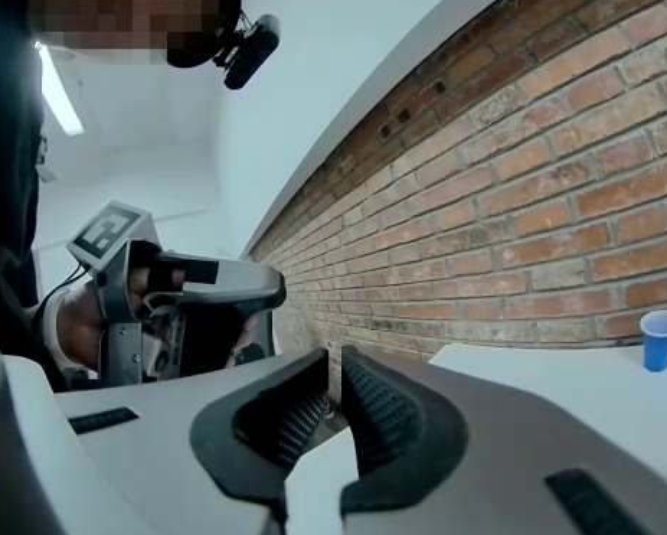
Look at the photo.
Does the gap between the lens and pixel [323, 294] exceed 200 cm? Yes or no?
no
Estimate the distance from the camera to pixel [146, 183]. Roughly is fine.
around 233 cm
What's the depth to pixel [428, 225]? Roughly is fine.
around 55 cm
From this vantage point, how far off is pixel [385, 51]? Roughly is fine.
around 32 cm
Does the gap between the lens and pixel [215, 178] exceed 170 cm? Yes or no?
yes
